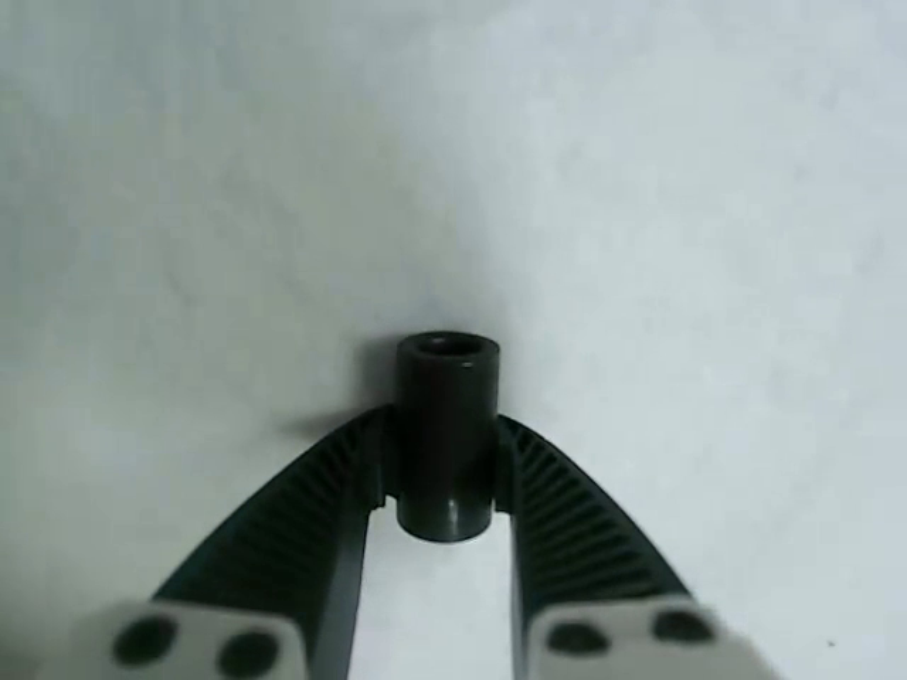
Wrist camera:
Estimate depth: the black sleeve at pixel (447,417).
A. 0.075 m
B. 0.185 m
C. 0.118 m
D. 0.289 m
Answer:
C
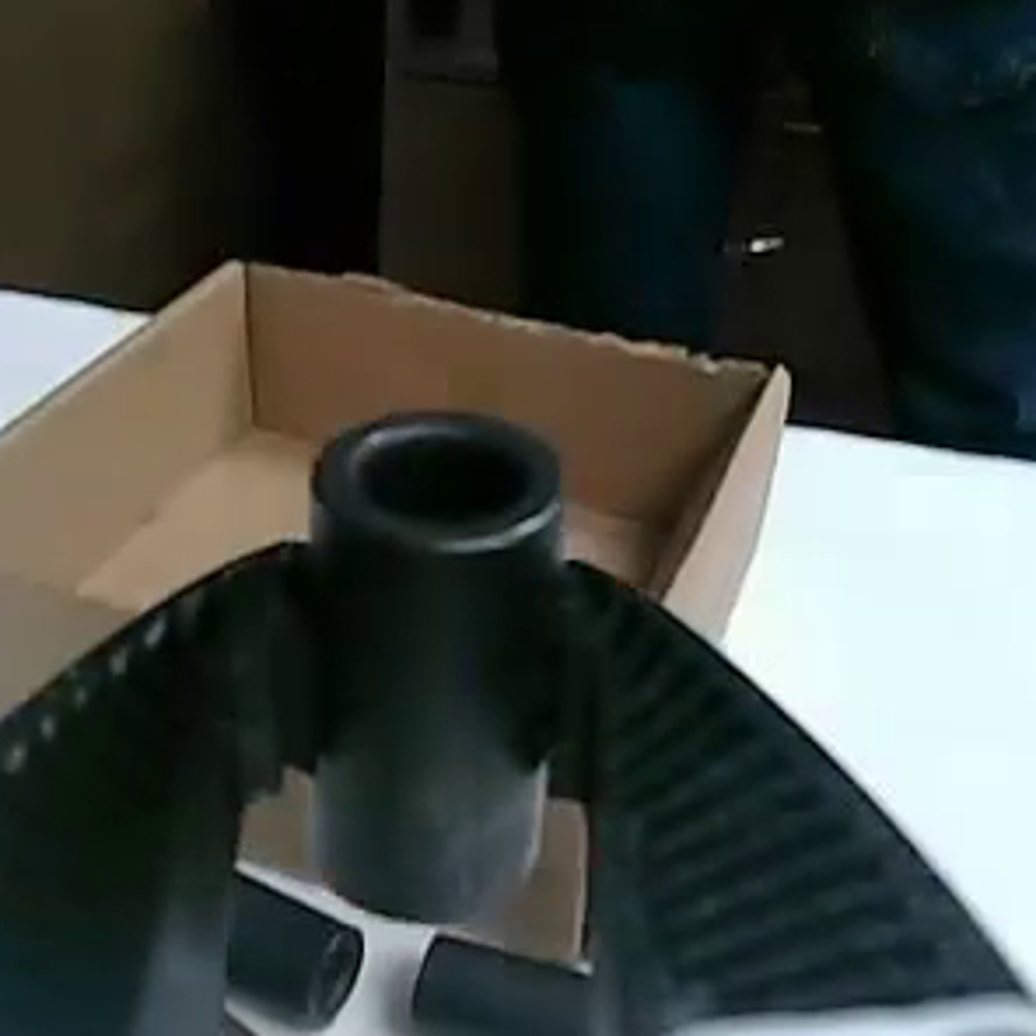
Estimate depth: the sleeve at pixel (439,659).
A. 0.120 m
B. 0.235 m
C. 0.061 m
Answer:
A
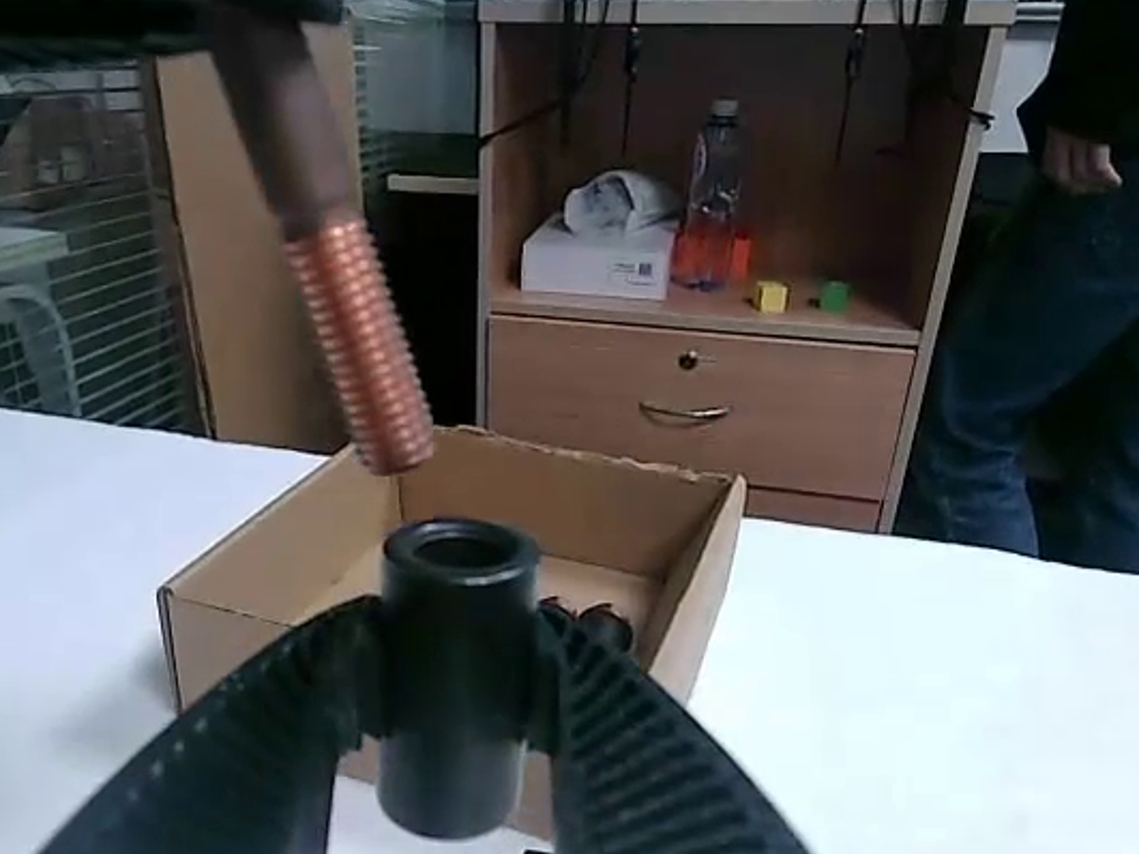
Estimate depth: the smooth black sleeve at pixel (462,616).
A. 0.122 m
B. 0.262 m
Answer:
A
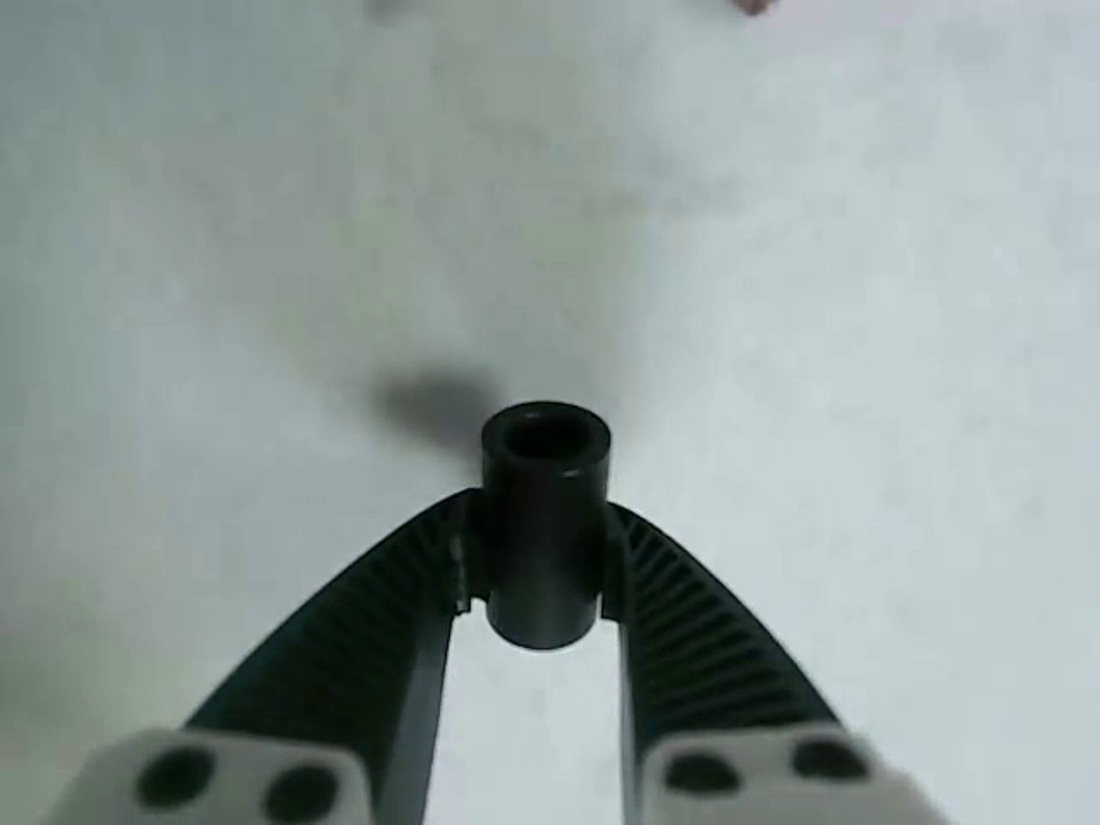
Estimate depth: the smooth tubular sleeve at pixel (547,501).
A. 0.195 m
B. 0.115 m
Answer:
B
